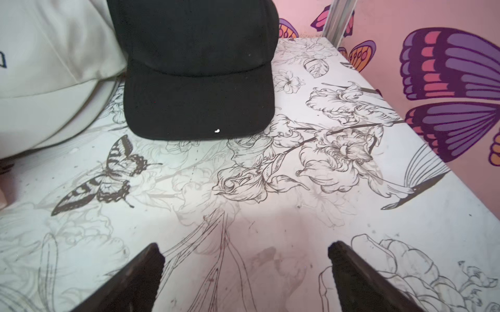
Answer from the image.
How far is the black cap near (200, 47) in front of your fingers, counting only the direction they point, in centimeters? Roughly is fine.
Around 14 centimeters
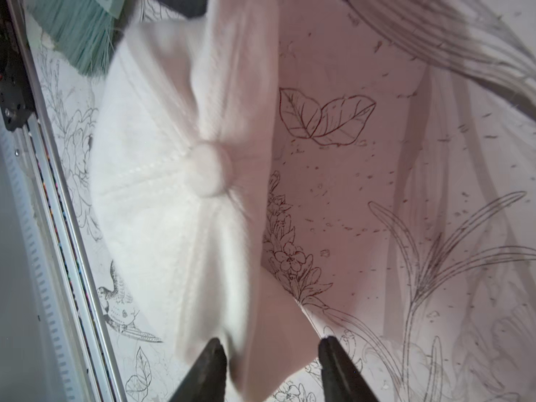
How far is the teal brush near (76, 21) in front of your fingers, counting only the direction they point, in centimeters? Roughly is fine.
Around 23 centimeters
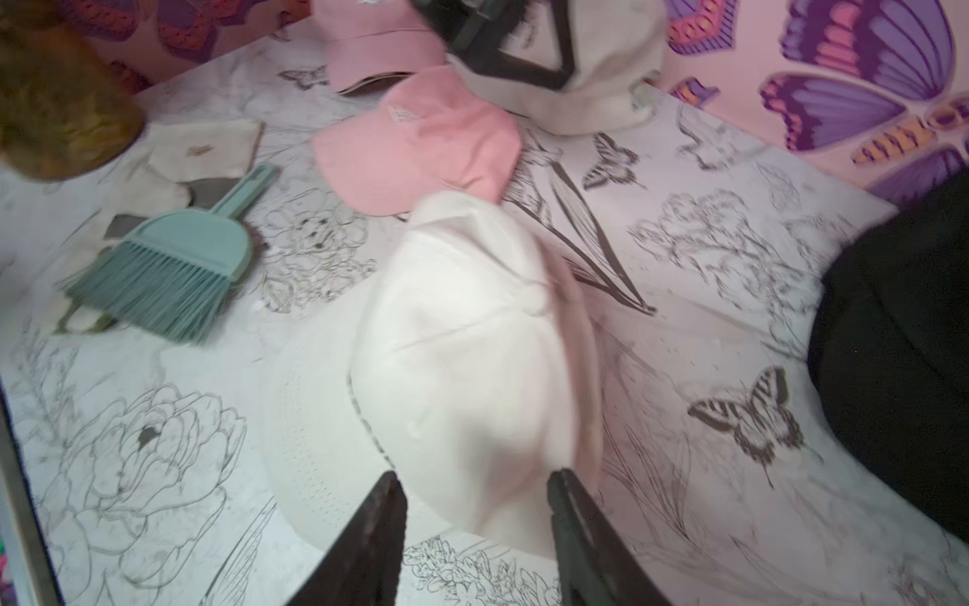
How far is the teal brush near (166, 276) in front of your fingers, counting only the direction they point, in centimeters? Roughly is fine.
Around 21 centimeters
